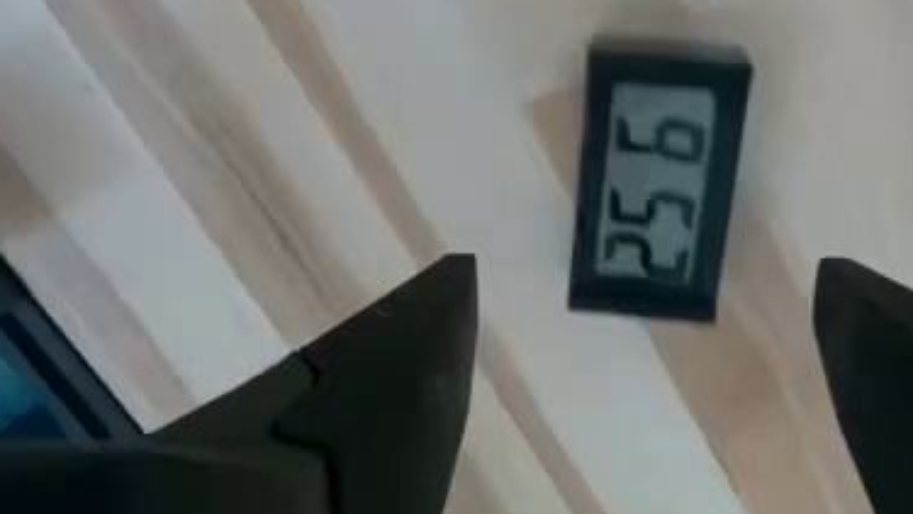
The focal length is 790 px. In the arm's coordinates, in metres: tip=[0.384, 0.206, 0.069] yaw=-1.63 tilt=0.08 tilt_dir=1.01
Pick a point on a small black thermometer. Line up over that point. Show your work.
Small black thermometer: pixel (663, 210)
Spot straight below the gripper: (646, 146)
Error right in the image: about 0.004 m
Error up in the image: about -0.015 m
Image right, in the arm's axes = (cos(yaw), sin(yaw)) = (cos(-1.63), sin(-1.63)) = (-0.059, -0.998)
Image up, in the arm's axes = (-sin(yaw), cos(yaw)) = (0.998, -0.059)
Move = error right * image right + error up * image up = 0.004 * (-0.059, -0.998) + (-0.015) * (0.998, -0.059) = (-0.015, -0.003) m
Target = tip + move = (0.384, 0.206) + (-0.015, -0.003) = (0.369, 0.203) m
Distance to move = sqrt((-0.015)^2 + (-0.003)^2) = 0.015 m
Lined up to begin with (within 0.02 m)? 0.015 < 0.02, so yes
